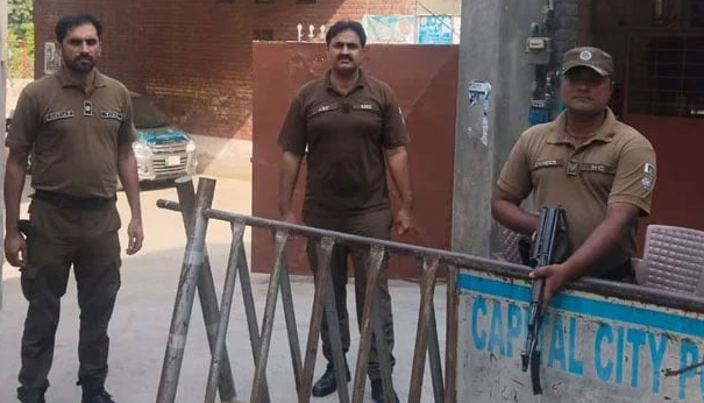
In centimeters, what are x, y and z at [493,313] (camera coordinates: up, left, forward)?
(-40, -51, 377)

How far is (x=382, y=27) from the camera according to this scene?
15.9m

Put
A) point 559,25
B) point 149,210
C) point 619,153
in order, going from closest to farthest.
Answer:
1. point 619,153
2. point 559,25
3. point 149,210

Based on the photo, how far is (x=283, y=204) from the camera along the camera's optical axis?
5.73 meters

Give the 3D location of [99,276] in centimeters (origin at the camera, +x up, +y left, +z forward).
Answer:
(-37, 125, 523)

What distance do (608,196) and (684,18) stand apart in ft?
16.8

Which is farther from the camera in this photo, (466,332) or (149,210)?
(149,210)

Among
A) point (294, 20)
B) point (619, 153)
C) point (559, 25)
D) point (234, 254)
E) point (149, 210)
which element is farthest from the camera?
point (294, 20)

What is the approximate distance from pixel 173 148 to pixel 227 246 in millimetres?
6157

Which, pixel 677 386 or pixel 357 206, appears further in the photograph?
pixel 357 206

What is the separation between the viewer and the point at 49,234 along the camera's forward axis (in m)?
5.07

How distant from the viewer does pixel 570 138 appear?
3989 mm

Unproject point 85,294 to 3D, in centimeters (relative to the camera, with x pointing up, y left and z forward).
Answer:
(-46, 133, 527)

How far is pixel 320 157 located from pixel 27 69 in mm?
38642

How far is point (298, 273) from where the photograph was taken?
8.93 metres

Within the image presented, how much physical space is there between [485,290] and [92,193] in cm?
222

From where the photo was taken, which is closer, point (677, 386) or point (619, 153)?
point (677, 386)

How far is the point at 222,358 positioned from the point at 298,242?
3.85 meters

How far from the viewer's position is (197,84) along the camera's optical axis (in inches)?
761

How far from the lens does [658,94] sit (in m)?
8.81

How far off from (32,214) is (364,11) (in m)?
12.3

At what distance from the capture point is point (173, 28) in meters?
19.6

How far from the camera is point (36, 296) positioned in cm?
511
